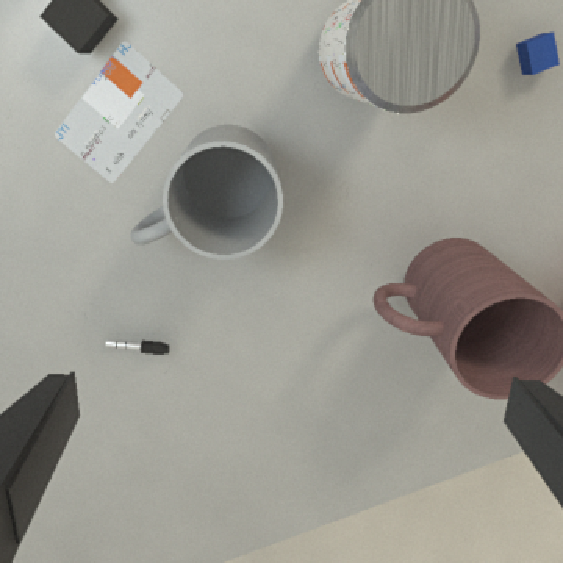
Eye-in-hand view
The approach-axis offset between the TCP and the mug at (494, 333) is 0.286 meters.
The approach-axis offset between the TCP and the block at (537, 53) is 0.316 meters.
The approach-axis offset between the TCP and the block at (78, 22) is 0.301 meters.
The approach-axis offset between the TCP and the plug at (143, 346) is 0.318 meters.
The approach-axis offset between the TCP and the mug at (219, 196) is 0.326 meters.
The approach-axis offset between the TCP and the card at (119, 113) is 0.330 meters.
